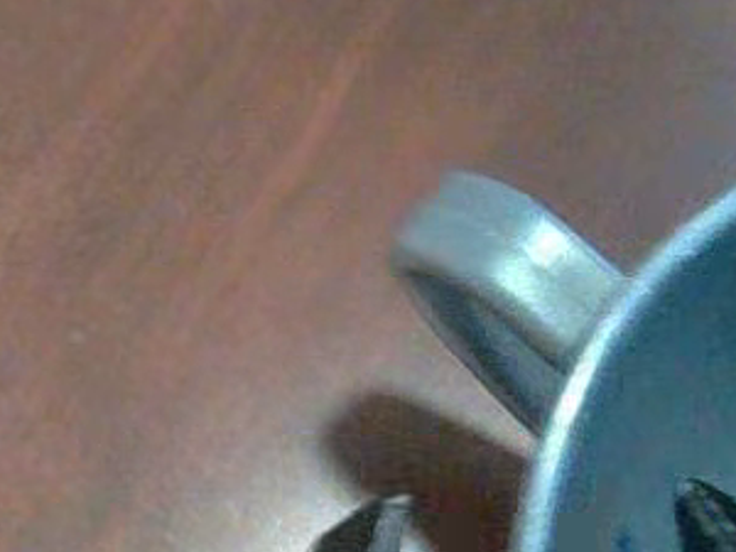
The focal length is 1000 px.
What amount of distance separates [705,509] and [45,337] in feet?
0.346

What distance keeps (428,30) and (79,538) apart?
0.370 feet

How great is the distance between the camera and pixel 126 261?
0.546 ft

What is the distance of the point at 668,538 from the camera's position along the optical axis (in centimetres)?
12.0

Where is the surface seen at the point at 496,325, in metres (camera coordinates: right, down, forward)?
(0.015, 0.006, 0.119)

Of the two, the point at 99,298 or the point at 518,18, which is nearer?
the point at 99,298

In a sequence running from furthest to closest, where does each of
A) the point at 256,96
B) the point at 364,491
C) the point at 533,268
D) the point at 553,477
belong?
1. the point at 256,96
2. the point at 364,491
3. the point at 533,268
4. the point at 553,477

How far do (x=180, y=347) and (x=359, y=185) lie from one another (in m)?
0.043

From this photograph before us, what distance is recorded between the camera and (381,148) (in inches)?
7.21

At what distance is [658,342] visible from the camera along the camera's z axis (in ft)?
0.319

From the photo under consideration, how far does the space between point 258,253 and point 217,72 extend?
3.8 centimetres

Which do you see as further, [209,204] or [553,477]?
[209,204]

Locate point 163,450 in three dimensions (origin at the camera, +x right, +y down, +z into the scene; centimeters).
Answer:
(-3.0, 2.6, 15.1)

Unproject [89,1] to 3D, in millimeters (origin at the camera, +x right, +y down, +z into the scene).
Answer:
(-50, -49, 193)

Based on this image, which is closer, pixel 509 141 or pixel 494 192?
pixel 494 192

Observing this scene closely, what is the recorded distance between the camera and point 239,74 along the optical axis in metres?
0.188

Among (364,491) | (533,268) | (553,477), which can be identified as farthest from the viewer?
(364,491)

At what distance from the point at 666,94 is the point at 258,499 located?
113mm

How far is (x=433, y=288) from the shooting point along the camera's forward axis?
123 millimetres

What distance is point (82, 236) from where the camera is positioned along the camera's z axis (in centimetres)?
16.8

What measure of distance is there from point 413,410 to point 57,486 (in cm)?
5.4

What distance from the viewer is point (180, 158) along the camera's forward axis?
177 mm

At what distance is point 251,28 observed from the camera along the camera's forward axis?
19.3 centimetres
